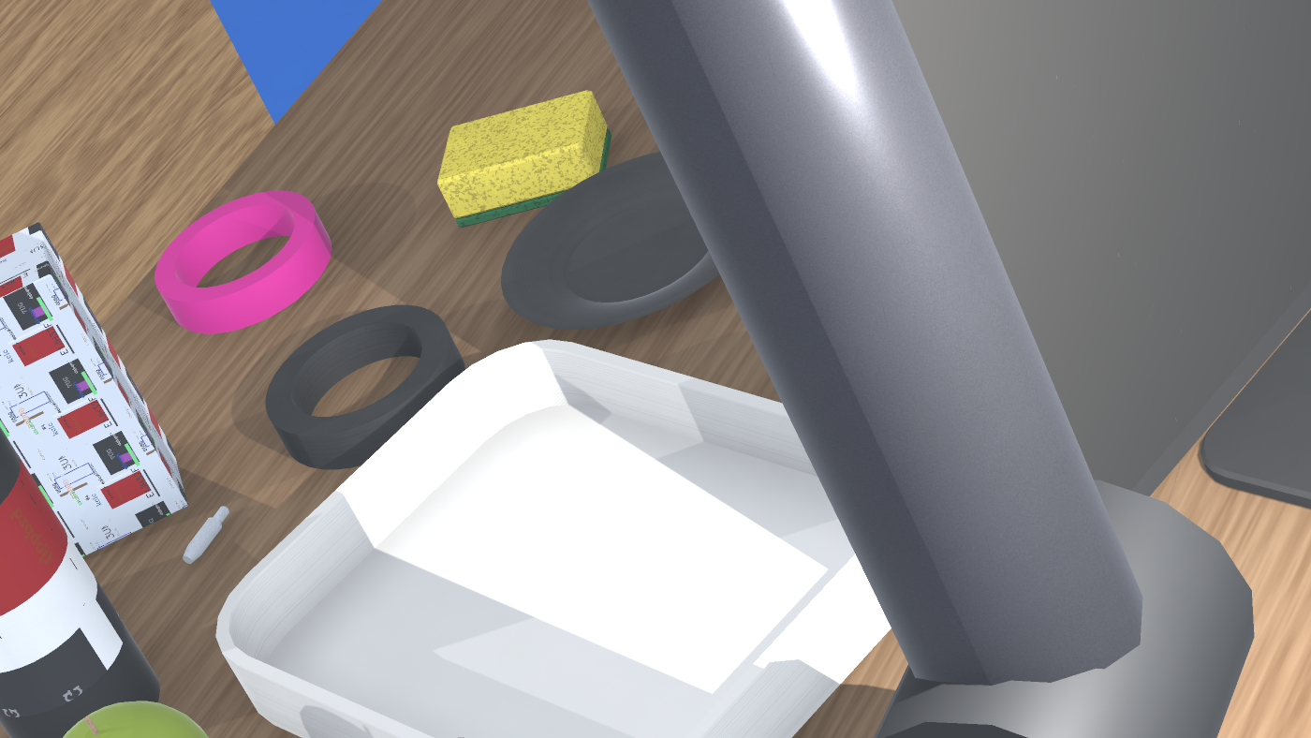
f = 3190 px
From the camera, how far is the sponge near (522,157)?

1.78 metres

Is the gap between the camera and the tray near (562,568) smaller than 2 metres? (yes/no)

Yes

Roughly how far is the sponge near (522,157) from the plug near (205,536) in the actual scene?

0.29 metres

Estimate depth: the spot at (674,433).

1.58 metres

